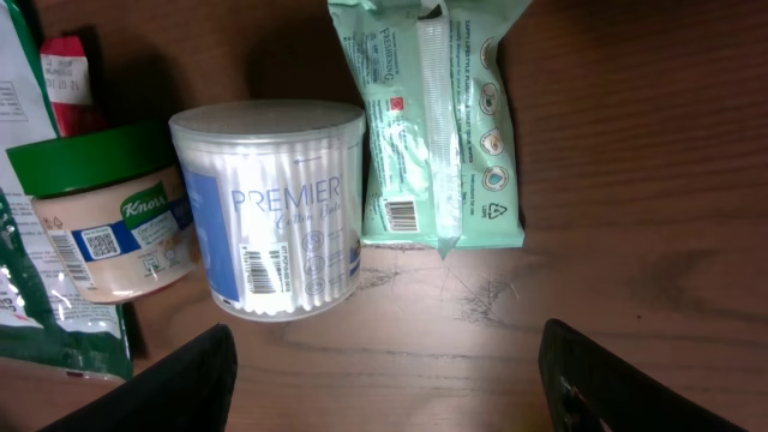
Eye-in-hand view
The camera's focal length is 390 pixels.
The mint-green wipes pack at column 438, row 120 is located 4.0 in from the end effector's fingertips.
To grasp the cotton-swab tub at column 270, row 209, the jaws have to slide left.
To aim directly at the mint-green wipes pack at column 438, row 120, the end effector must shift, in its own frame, up.
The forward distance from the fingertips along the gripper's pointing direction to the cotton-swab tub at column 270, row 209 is 2.4 in.
